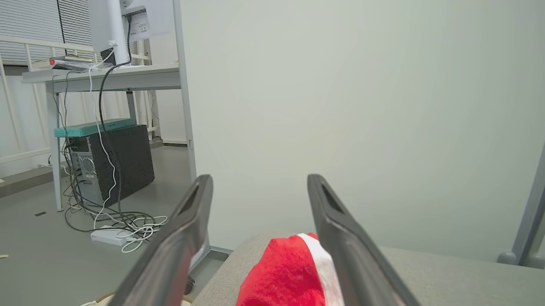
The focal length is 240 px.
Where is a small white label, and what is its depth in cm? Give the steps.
Pixel: (141, 33)
Opposite edges: (136, 13), (140, 39)
Size in the image = √((140 - 136)² + (39 - 13)²) = 26 px
Physical size ≈ 10.5 cm
Distance from the camera = focal length · physical size / size in the image = 240 · 10.5 / 26 = 96.9 cm
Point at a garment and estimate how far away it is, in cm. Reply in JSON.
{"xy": [290, 299], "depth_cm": 26.3}
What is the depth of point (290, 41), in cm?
64.2
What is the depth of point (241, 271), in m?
0.405
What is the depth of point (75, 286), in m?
0.919
